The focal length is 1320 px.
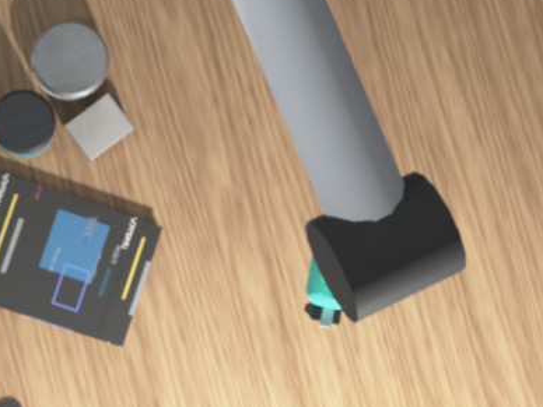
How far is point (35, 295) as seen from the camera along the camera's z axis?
1417 millimetres

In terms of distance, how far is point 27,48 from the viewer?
144.0cm

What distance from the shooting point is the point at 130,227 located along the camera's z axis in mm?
1437

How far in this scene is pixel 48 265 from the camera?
1.42 metres

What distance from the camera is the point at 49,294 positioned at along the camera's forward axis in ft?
4.66

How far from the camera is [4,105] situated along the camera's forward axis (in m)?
1.31

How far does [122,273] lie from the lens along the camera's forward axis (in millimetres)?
1434

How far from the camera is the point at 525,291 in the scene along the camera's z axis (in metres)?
1.54

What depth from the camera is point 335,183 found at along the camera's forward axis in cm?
83.7
